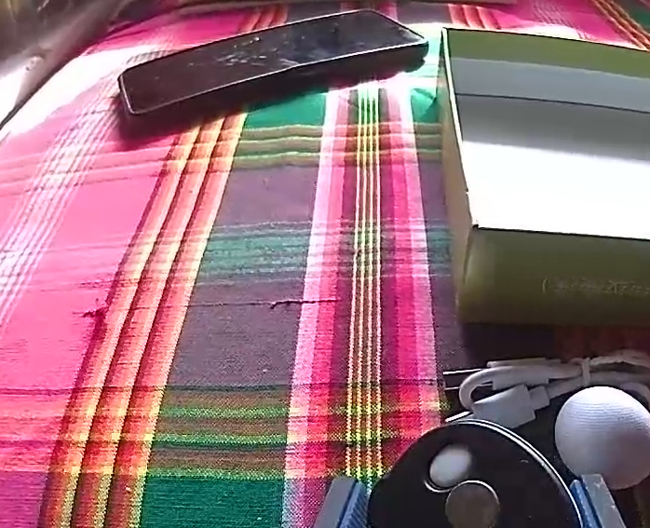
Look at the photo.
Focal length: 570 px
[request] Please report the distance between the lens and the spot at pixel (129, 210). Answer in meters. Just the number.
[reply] 0.218
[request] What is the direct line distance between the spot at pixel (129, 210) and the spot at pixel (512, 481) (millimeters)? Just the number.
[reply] 175
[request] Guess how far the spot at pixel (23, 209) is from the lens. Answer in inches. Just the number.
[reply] 9.0
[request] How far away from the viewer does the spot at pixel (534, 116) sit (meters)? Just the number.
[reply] 0.243
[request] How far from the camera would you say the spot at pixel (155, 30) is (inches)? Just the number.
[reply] 15.2
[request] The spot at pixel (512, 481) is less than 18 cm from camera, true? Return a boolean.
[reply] true
